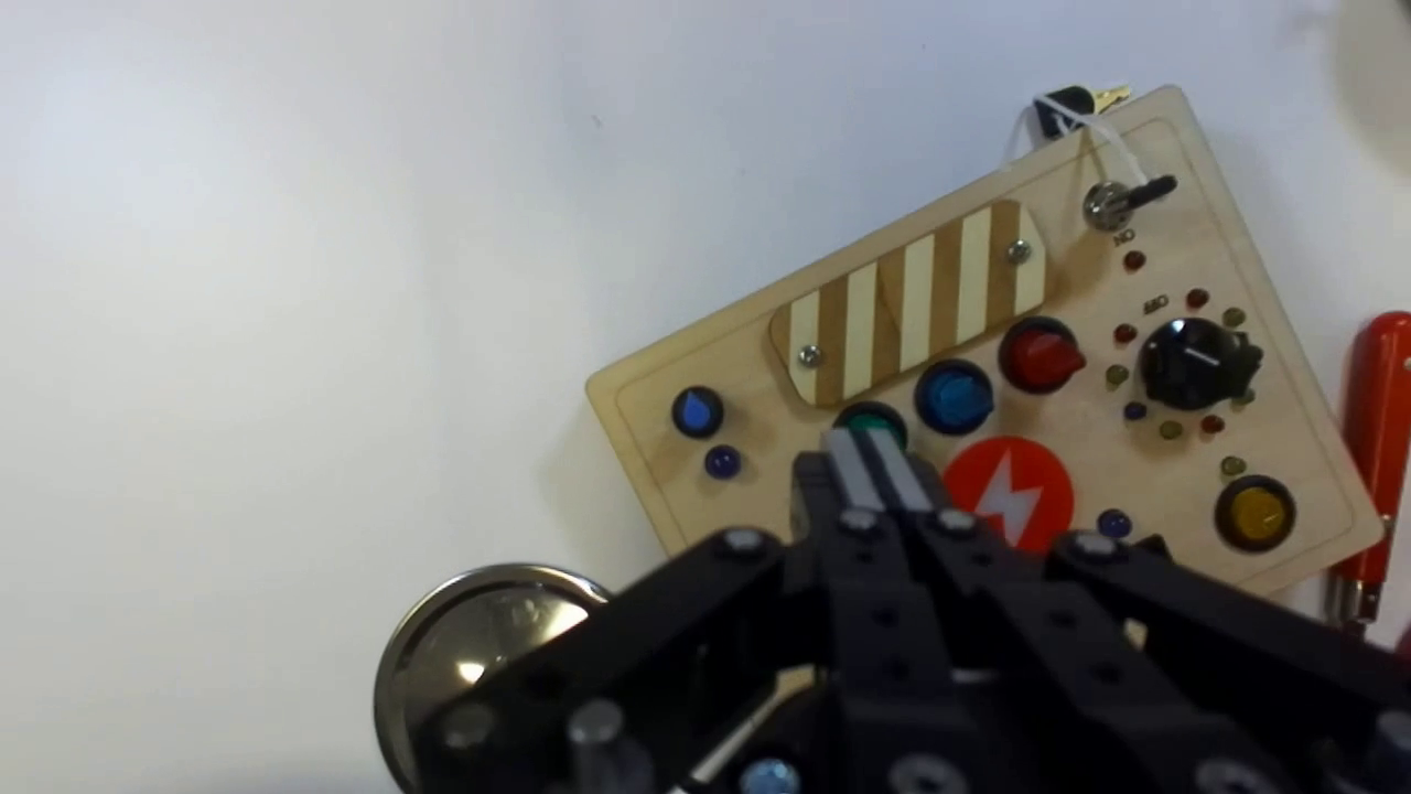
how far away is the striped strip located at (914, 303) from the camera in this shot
22.9 cm.

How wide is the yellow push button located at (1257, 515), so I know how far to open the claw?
2.2 cm.

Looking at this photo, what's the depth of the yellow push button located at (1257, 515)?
22.7 cm.

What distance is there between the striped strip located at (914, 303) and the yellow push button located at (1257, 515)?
11.3 cm.

